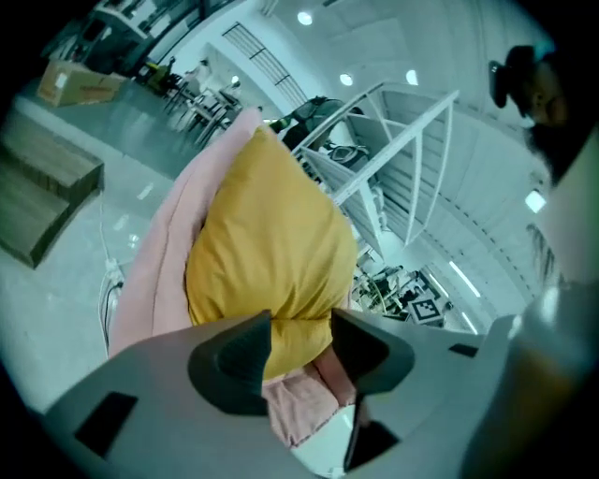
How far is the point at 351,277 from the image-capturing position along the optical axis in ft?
1.493

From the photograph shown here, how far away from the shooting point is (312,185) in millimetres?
279

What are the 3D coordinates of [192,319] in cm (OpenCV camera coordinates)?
(-15.0, 11.3, 15.5)

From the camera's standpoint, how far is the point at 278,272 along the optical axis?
223 mm

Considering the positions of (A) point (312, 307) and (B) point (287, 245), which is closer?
(B) point (287, 245)

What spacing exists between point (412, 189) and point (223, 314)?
1.231 m

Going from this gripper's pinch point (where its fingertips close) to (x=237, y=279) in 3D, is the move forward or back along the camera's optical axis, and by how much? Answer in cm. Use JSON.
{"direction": "forward", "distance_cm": 7.2}

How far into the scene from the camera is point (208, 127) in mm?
1361

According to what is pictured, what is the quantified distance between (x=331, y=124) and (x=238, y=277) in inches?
43.96

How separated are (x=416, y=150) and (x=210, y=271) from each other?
3.164ft

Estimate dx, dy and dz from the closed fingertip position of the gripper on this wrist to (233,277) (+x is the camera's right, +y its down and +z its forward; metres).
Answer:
(-0.097, -0.002, 0.069)

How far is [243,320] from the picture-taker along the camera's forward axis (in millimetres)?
72

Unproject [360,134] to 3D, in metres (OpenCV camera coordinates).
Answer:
(0.471, -0.806, 0.875)

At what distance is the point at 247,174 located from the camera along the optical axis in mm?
189

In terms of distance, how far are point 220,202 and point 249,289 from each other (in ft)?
0.439

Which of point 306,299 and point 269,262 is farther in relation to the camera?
point 306,299

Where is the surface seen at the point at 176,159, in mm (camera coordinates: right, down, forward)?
(-1135, -747, 953)

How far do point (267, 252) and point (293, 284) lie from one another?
90 mm

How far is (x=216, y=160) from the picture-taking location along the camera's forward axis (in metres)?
0.192

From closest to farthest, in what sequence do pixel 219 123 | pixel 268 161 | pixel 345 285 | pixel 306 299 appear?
pixel 268 161
pixel 306 299
pixel 345 285
pixel 219 123

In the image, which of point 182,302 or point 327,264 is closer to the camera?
point 182,302

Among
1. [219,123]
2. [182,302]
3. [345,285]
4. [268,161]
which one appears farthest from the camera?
[219,123]

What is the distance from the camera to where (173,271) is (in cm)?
14.5

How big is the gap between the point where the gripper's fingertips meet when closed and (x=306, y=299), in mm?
235

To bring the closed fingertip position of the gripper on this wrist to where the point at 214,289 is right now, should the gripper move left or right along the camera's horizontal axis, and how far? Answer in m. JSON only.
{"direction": "left", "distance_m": 0.121}

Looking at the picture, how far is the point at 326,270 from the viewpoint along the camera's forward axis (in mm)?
334

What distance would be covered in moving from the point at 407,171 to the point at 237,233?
1.094 metres
